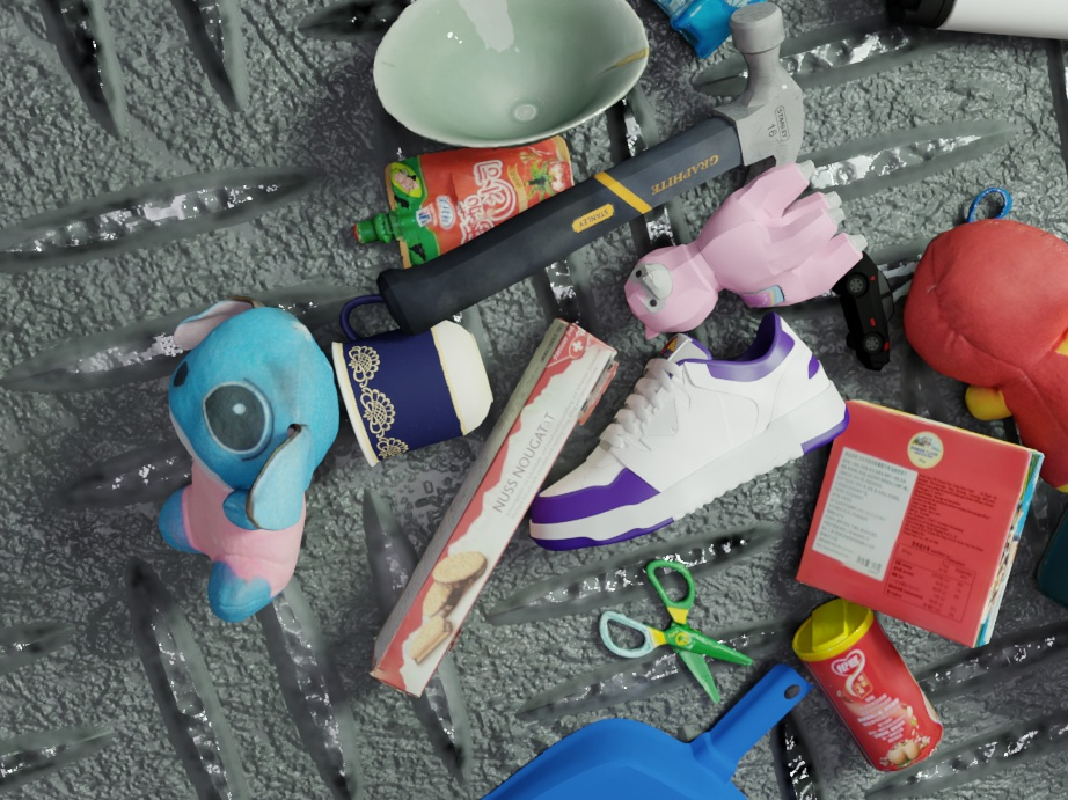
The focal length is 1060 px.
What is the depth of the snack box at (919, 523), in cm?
77.2
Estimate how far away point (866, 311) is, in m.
0.768
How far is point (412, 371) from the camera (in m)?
0.672
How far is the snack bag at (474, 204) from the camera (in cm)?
73.1
